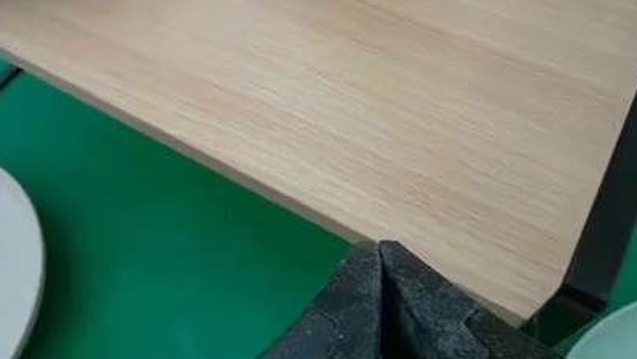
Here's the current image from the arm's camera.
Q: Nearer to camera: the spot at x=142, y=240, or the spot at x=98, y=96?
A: The spot at x=98, y=96
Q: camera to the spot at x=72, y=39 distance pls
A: ~21.1 cm
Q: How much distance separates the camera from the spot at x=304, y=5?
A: ~21.3 cm
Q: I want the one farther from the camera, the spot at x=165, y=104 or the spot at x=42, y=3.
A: The spot at x=42, y=3
